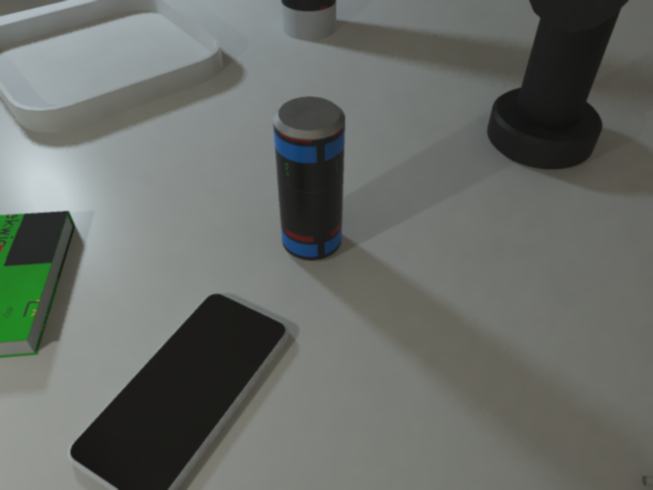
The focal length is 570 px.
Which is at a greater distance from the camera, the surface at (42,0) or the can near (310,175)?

The surface at (42,0).

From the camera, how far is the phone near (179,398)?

Approximately 391 millimetres.

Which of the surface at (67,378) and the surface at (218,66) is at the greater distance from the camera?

The surface at (218,66).

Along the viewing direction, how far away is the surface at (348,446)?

Approximately 376 millimetres.

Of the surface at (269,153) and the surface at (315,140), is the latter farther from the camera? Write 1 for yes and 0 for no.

0

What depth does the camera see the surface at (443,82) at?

Approximately 703 millimetres.

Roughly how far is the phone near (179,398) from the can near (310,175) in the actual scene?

Approximately 183 millimetres.

